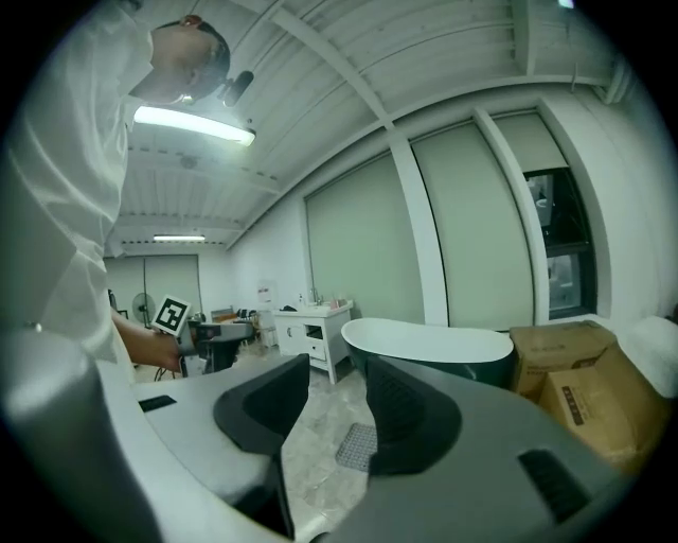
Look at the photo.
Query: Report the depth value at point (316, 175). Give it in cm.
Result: about 227.0 centimetres
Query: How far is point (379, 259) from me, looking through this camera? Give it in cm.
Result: about 186.9 centimetres
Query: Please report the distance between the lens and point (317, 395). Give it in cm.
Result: about 131.0 centimetres
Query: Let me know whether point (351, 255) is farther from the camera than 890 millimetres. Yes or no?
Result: yes
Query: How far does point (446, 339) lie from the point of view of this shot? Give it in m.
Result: about 1.178 metres
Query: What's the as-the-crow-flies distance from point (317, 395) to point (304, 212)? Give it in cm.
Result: about 260.0 centimetres
